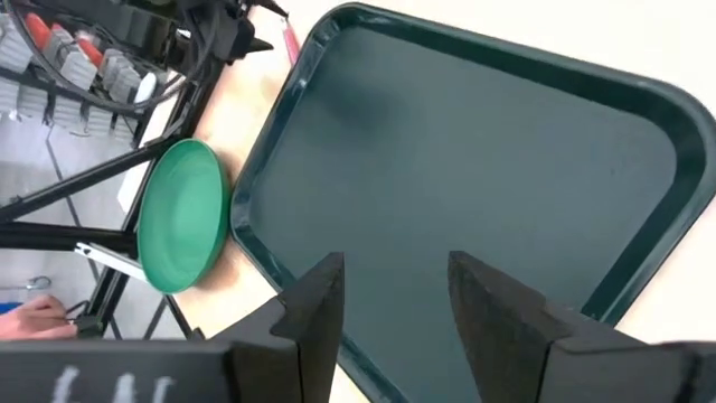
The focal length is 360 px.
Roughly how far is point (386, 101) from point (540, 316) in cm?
37.6

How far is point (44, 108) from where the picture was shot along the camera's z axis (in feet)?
7.302

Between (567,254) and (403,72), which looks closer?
(567,254)

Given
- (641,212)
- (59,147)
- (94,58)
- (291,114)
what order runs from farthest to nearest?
(59,147) > (94,58) > (291,114) > (641,212)

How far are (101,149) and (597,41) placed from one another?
11.602ft

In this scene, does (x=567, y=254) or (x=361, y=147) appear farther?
(x=361, y=147)

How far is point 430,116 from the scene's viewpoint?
1.246 feet

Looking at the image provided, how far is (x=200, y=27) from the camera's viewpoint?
0.403 meters

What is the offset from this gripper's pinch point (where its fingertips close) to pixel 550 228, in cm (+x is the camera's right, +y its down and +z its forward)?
(14.5, 0.3, 18.7)

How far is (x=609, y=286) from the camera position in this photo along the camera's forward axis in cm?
26.3

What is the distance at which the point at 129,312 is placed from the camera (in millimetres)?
2378

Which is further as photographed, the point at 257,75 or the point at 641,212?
the point at 257,75

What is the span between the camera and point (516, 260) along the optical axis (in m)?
0.308

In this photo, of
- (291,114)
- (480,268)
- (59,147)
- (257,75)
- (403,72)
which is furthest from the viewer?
(59,147)

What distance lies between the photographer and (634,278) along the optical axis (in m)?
0.249

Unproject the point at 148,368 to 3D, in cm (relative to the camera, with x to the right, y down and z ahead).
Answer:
(-2.1, 1.7, 3.6)

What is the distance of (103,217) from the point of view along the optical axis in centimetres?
258.4

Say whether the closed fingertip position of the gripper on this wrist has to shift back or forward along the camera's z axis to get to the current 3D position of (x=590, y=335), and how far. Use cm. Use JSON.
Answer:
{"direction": "back", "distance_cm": 5.0}

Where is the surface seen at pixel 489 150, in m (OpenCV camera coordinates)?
(0.120, -0.049, 0.337)

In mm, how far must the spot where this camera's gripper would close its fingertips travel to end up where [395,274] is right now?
272

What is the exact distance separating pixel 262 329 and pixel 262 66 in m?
0.580

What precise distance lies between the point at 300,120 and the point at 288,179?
8.3cm

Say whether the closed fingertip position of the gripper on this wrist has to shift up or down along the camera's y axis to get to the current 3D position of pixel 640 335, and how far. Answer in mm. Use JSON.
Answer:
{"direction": "down", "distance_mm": 74}

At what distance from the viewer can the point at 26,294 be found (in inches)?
133.12

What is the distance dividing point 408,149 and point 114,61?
2972mm

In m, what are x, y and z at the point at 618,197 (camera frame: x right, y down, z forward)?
(0.195, -0.004, 0.273)

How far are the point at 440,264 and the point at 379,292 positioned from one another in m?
0.074
